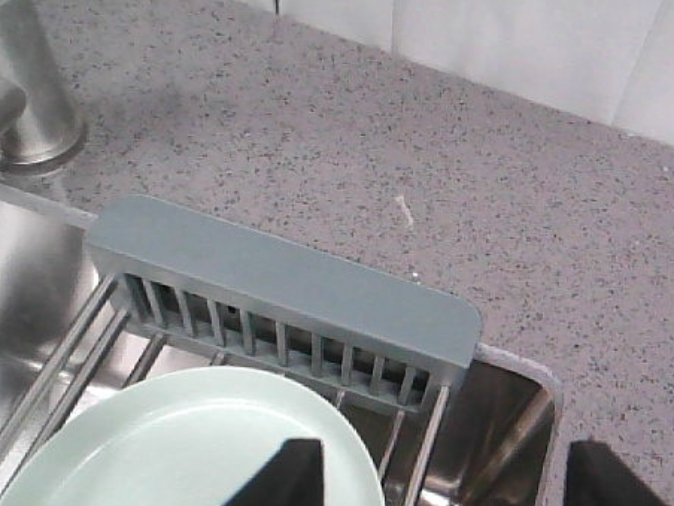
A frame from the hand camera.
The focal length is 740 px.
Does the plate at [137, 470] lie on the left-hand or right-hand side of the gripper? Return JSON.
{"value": "left"}
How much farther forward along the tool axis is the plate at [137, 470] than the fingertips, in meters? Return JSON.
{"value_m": 0.212}
